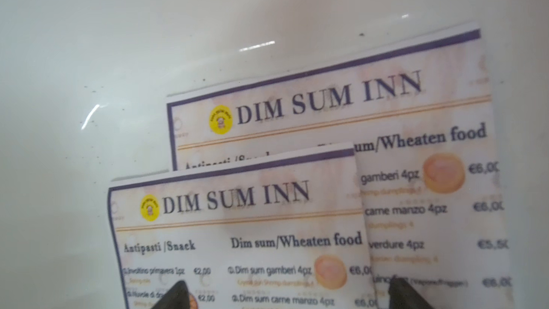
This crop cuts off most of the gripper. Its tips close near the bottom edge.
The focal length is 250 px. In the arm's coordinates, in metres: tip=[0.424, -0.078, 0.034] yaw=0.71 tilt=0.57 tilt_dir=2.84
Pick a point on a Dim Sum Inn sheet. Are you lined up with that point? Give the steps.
Dim Sum Inn sheet: at (252, 228)
Where the gripper would land: (305, 275)
Error right in the picture ≈ -0.025 m
Error up in the picture ≈ 0.017 m
Picture right, in the arm's axes = (cos(yaw), sin(yaw)) = (cos(0.71), sin(0.71)) = (0.758, 0.652)
Picture up, in the arm's axes = (-sin(yaw), cos(yaw)) = (-0.652, 0.758)
Move = error right × picture right + error up × picture up = -0.025 × (0.758, 0.652) + 0.017 × (-0.652, 0.758) = (-0.030, -0.003) m
New position = tip + move = (0.424, -0.078) + (-0.030, -0.003) = (0.394, -0.081) m
Length of the move = √((-0.030)² + (-0.003)²) = 0.030 m
Lined up (within 0.02 m)? 0.030 ≥ 0.02, so no
